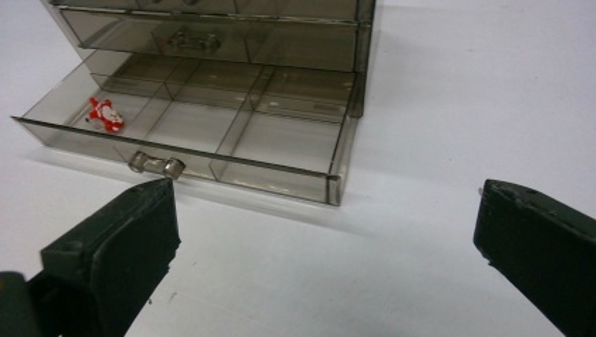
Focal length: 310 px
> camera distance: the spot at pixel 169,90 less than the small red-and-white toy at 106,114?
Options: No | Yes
No
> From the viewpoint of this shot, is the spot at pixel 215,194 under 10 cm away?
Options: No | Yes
No
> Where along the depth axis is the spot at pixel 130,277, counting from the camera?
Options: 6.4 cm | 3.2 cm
6.4 cm
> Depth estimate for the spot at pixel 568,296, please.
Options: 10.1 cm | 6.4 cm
6.4 cm
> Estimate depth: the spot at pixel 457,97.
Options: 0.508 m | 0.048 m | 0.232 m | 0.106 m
0.232 m
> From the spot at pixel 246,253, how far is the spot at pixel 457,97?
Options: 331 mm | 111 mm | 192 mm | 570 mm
192 mm
